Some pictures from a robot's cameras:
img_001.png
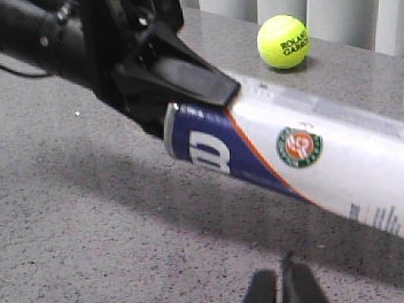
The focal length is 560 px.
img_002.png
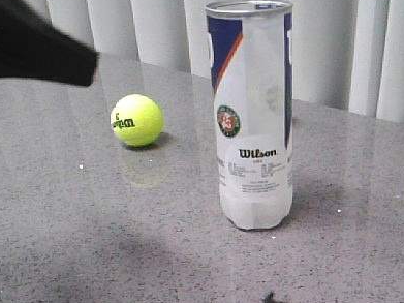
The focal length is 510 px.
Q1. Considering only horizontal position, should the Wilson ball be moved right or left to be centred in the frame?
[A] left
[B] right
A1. [B]

